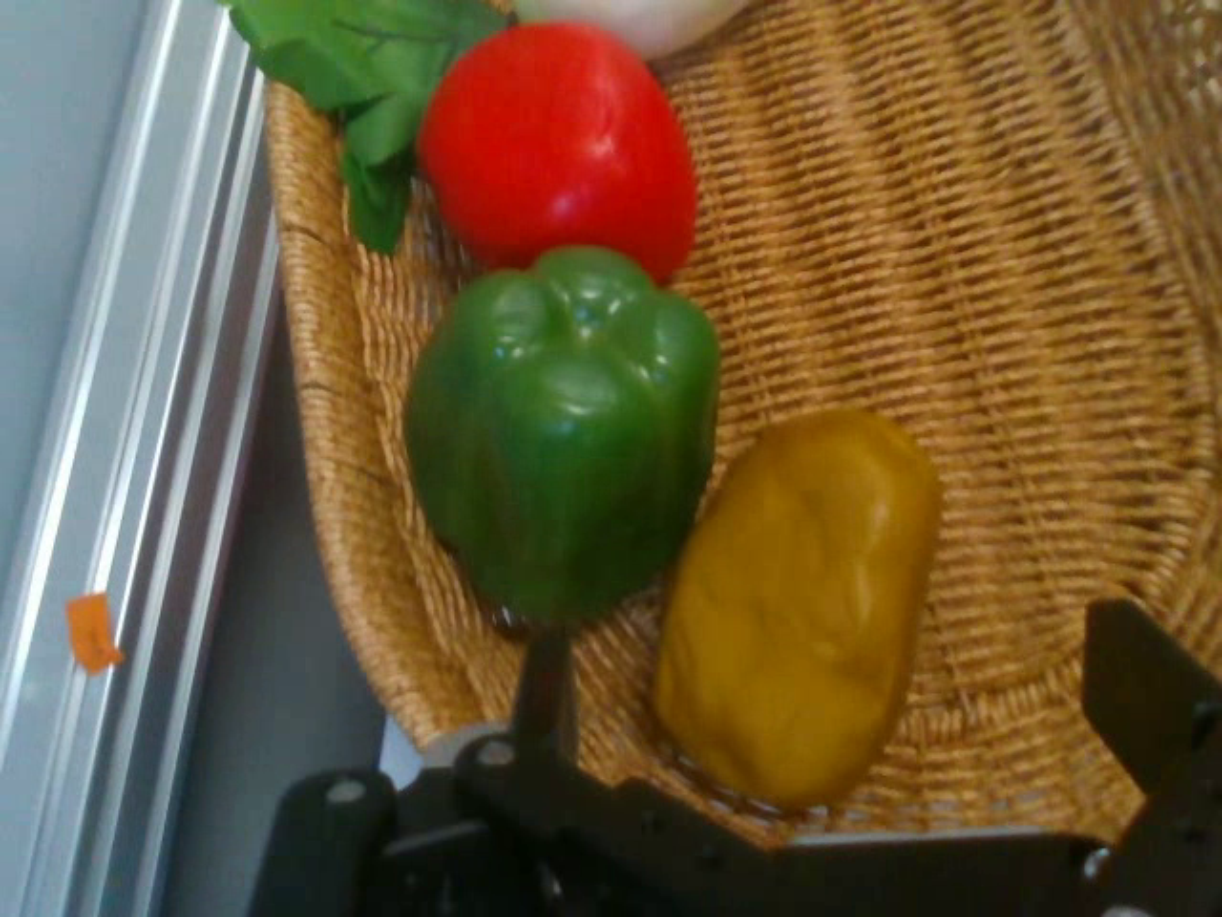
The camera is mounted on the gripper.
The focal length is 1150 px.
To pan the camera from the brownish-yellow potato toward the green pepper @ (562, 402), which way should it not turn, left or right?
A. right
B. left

A

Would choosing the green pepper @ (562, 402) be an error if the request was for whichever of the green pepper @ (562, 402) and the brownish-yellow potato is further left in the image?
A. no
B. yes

A

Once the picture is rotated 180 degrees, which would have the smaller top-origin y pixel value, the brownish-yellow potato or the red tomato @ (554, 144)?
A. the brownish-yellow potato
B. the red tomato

A

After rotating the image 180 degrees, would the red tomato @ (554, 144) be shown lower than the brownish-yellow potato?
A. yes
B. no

A

